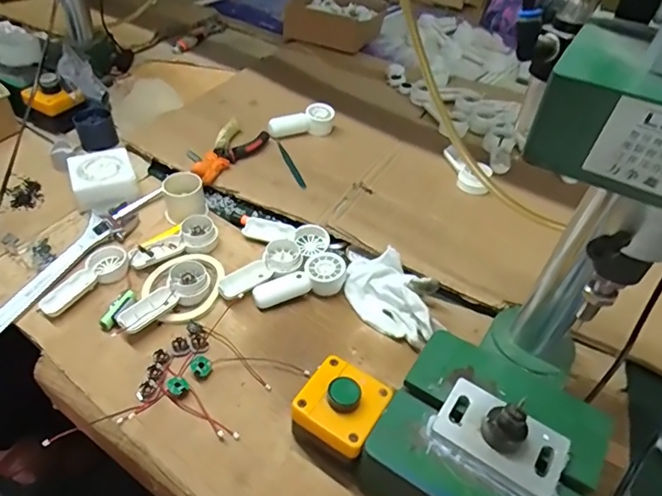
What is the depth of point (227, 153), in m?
0.72
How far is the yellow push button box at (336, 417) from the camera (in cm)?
44.3
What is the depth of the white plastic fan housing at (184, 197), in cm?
65.0
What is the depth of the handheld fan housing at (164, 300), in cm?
55.7
